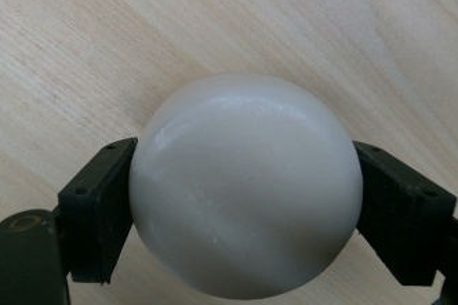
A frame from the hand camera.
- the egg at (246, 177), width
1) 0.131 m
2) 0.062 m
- 2
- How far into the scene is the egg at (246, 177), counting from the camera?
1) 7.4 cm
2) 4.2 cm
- 1
